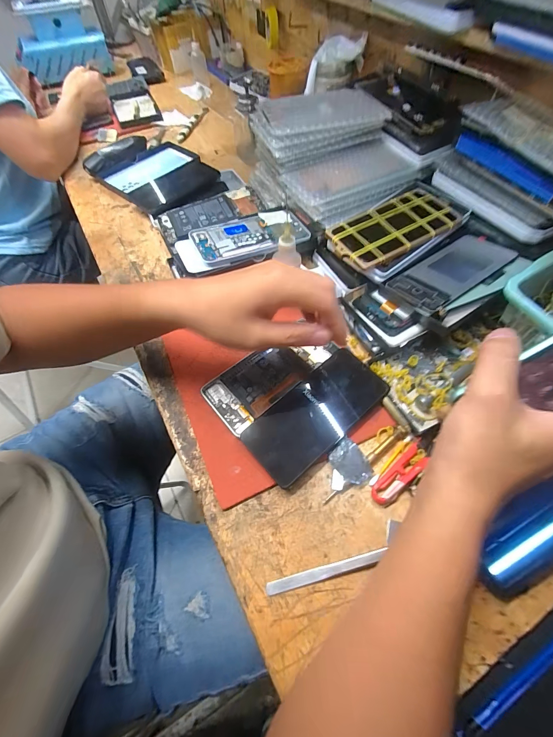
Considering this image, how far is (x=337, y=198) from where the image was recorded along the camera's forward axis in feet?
1.313

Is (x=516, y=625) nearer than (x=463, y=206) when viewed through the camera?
Yes

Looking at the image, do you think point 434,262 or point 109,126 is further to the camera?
point 109,126

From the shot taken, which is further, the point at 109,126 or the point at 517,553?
the point at 109,126

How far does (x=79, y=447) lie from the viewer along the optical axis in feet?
1.514

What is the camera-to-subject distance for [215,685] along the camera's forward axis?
0.322 m

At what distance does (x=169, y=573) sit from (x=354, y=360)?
0.340 meters

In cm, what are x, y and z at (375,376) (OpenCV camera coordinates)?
(10.9, 0.9, 33.3)

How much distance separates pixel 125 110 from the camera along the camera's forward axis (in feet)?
2.373

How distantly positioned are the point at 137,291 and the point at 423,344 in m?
0.318

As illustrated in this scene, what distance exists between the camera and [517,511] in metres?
0.244

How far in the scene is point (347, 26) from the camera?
20.65 inches

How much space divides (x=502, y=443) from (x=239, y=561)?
0.223 meters

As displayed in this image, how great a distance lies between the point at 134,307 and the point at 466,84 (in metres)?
0.483

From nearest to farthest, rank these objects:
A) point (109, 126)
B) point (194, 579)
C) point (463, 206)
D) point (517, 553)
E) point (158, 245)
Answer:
point (517, 553) < point (194, 579) < point (463, 206) < point (158, 245) < point (109, 126)

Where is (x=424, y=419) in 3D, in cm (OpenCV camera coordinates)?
(15.6, 5.4, 31.9)

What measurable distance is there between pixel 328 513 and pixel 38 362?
34.5 cm

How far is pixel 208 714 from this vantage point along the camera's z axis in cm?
60.3

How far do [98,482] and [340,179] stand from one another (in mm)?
535

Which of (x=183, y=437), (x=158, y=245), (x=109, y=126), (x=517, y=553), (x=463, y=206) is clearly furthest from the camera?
(x=109, y=126)

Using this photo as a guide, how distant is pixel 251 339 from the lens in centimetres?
24.7

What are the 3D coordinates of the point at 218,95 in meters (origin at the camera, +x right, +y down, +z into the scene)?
(-0.147, -0.692, 0.768)

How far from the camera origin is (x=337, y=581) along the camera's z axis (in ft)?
0.834
